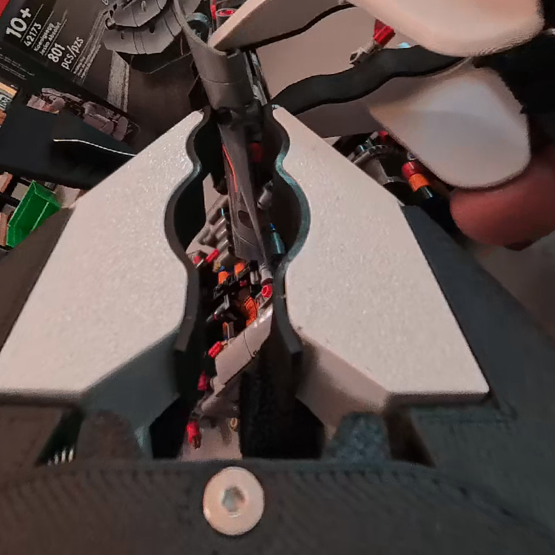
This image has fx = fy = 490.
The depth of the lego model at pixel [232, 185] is 15.7 cm.
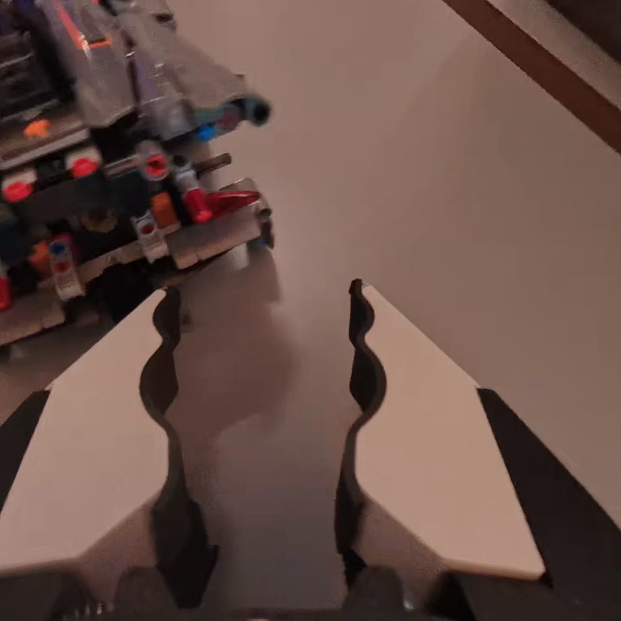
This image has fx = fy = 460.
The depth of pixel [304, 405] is 16.7 cm.
